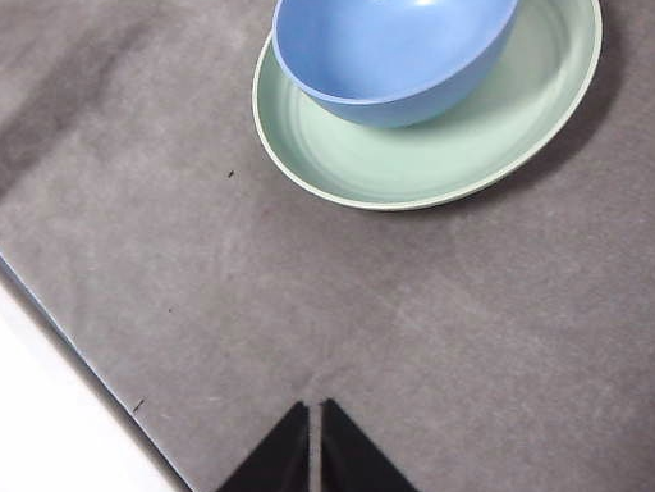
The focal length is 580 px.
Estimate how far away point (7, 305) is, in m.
0.40
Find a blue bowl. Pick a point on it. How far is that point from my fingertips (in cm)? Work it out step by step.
Where the fingertips would meet: at (316, 420), depth ≈ 12.3 cm
Blue bowl: at (393, 41), depth ≈ 36.0 cm
Ahead = object depth - fingertip depth = 36.0 - 12.3 = 23.7 cm
Right of the fingertips ≈ 5.0 cm
Down from the fingertips ≈ -17.9 cm
Distance = √(ahead² + right² + down²) = √(23.7² + 5.0² + (-17.9)²) = 30.1 cm
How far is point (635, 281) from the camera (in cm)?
27.0
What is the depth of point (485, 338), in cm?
28.5
